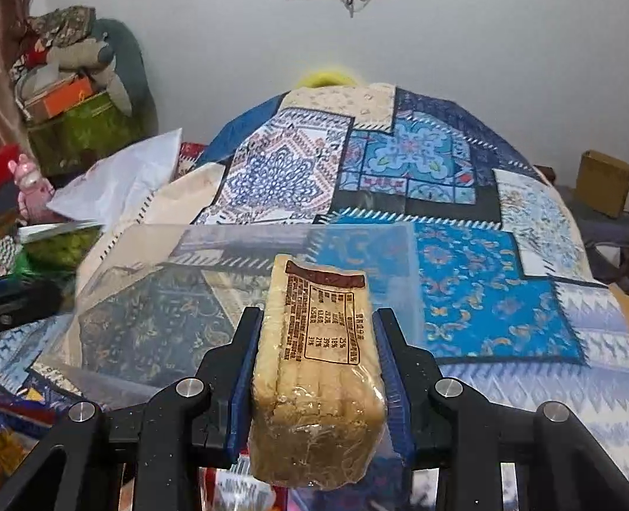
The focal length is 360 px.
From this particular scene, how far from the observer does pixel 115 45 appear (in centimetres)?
128.8

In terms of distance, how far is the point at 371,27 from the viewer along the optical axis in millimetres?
1128

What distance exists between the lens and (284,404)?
8.1 cm

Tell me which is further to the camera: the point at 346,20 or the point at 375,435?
the point at 346,20

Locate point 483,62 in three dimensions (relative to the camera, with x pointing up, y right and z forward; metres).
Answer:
(0.690, 0.616, 1.087)

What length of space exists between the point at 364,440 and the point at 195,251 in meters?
0.354

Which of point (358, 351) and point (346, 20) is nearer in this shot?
point (358, 351)

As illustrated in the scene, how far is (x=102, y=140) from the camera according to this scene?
136.7 centimetres

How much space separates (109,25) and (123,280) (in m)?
1.618

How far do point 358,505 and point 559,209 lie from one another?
0.478 m

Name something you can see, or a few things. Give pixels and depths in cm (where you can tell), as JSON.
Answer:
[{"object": "tan wrapped biscuit pack", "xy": [320, 371], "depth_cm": 8.9}, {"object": "green bag", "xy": [58, 244]}]

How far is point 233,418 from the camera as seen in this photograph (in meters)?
0.071

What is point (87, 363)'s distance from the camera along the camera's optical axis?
0.959ft

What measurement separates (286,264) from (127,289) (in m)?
0.310

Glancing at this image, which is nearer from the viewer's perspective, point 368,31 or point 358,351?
point 358,351

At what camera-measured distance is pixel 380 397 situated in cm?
8.5

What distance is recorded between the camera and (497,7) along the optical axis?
0.933 meters

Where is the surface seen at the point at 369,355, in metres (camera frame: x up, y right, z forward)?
(-0.027, 0.015, 0.096)
